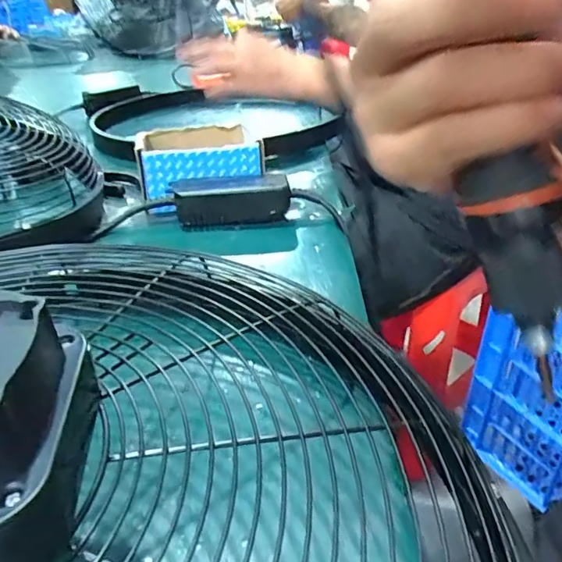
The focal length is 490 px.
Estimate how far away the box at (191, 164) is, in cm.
59.0
